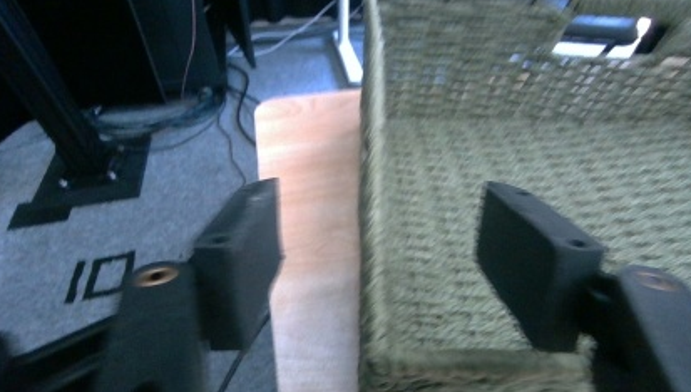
Question: Identify the one closer to the camera: point [81, 282] or point [501, 277].
Answer: Point [501, 277]

Question: Identify the one closer to the camera: point [4, 232] or point [487, 295].
Answer: Point [487, 295]

Question: Identify the one closer to the camera: point [156, 206] or point [412, 232].
Answer: Point [412, 232]

Question: how far point [487, 295] from point [81, 282]
Roughly is fine. Spell it out.
Answer: Forty-one inches

Question: At what distance from the camera does point [30, 175] appear? Roughly is fine. Spell it out.
Answer: Forty-six inches

Question: In three-dimensional space, how far apart are point [501, 277] and point [4, 232]? Roughly is fine. Spell it out.
Answer: Fifty-three inches

Question: How far would I have to move to get from point [30, 175] to point [412, 232] in a straight line? Roughly is fine. Spell it out.
Answer: Fifty-five inches

